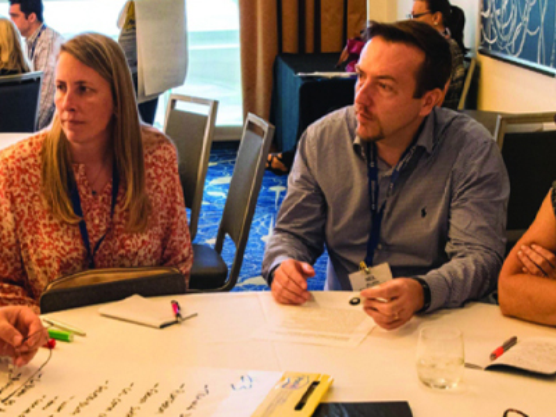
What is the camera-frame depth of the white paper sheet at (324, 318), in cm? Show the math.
Edges: (263, 319), (374, 322)
Real span across the line of sight: about 22.3 cm
Apparent span = sqrt((374 - 263)^2 + (322 - 319)^2) = 111 px
Focal length: about 880 px
Depth = focal length * real span / apparent span = 880 * 22.3 / 111 = 176.8 cm
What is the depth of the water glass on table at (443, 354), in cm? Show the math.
Edges: (440, 325), (440, 390)
Real span across the line of sight: about 10.8 cm
Apparent span = 390 - 325 = 65 px
Depth = focal length * real span / apparent span = 880 * 10.8 / 65 = 146.2 cm
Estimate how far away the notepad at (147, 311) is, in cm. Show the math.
Edges: (102, 306), (192, 318)
Real span across the line of sight: about 18.8 cm
Apparent span = sqrt((192 - 102)^2 + (318 - 306)^2) = 91 px
Depth = focal length * real span / apparent span = 880 * 18.8 / 91 = 181.8 cm
